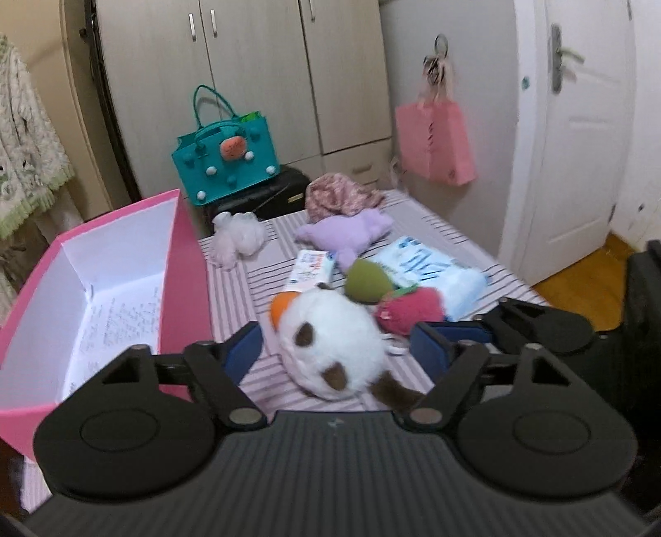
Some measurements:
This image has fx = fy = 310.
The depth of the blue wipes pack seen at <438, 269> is 12.0 in.
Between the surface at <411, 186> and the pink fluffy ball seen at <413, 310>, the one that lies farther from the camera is the surface at <411, 186>.
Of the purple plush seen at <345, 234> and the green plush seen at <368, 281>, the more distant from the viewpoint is the purple plush.
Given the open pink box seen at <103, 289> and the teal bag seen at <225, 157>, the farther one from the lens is the teal bag.
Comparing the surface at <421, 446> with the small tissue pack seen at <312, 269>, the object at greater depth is the small tissue pack seen at <312, 269>.
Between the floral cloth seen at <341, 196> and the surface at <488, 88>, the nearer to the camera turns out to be the floral cloth seen at <341, 196>.
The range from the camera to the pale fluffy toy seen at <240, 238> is 14.4 in.
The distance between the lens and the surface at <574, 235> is 40.3 in.
